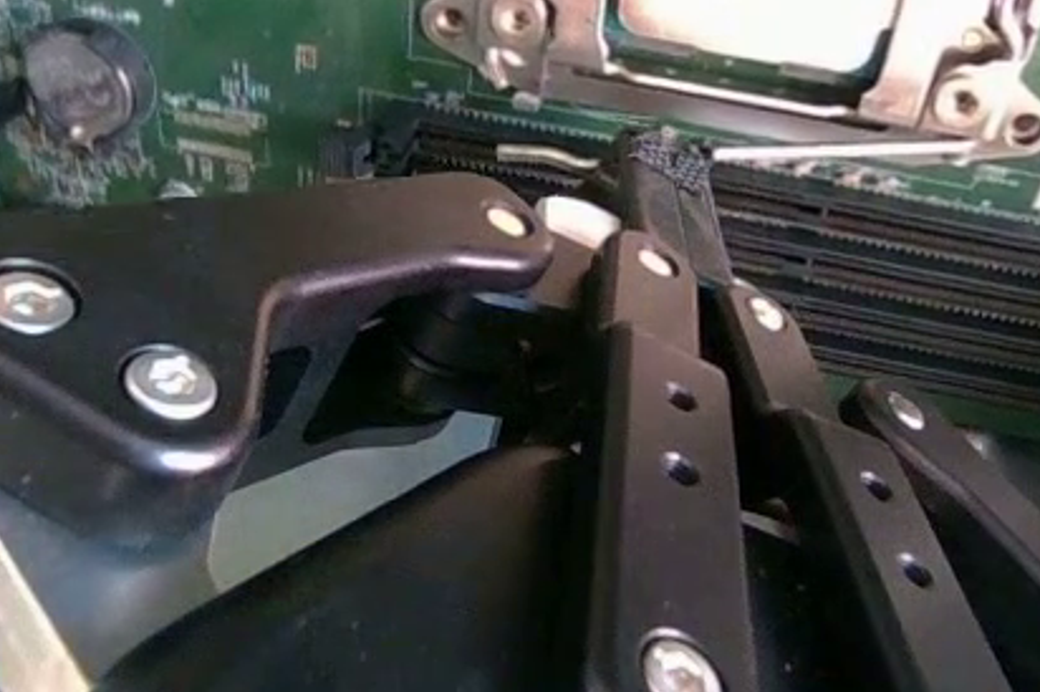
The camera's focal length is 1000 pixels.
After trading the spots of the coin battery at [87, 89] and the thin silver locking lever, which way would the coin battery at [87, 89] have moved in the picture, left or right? Right
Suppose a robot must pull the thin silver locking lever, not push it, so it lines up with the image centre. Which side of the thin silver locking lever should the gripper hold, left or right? Left
